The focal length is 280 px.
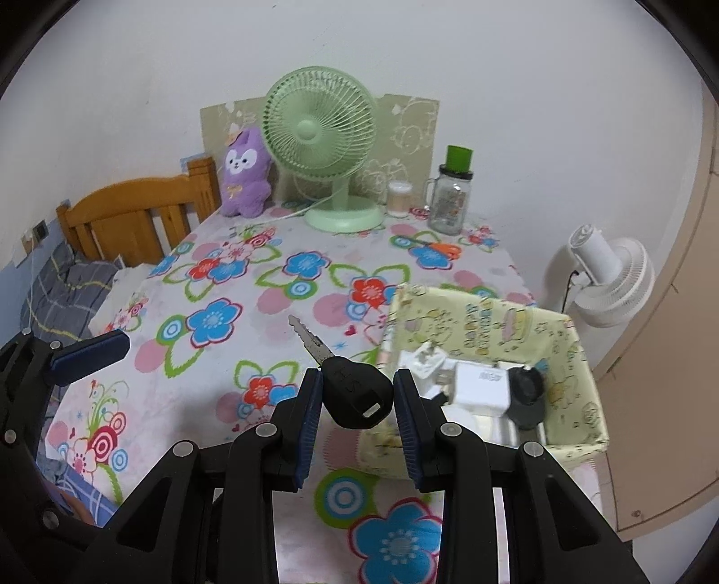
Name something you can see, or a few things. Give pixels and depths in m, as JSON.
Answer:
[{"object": "flowered tablecloth", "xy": [270, 288], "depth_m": 0.401}]

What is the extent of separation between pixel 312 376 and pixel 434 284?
13.64 inches

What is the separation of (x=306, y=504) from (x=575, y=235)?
0.801 m

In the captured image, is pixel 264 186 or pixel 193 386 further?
pixel 264 186

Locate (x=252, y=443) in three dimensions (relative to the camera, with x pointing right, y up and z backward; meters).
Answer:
(-0.031, -0.040, -0.070)

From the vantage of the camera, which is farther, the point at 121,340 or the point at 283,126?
the point at 283,126

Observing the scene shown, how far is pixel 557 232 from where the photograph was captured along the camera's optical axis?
638mm

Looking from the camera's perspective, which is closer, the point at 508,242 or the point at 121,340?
the point at 121,340

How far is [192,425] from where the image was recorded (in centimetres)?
23.4

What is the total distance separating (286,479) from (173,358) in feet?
1.041

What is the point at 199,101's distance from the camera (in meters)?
0.477

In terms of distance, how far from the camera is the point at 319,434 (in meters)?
0.243

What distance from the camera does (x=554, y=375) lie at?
22.7 centimetres

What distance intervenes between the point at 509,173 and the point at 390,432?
0.684 m

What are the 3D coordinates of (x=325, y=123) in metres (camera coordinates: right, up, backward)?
(-0.049, 0.285, -0.357)

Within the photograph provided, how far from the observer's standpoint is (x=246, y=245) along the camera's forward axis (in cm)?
49.7

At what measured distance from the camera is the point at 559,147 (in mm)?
476

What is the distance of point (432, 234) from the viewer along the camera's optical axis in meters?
0.548
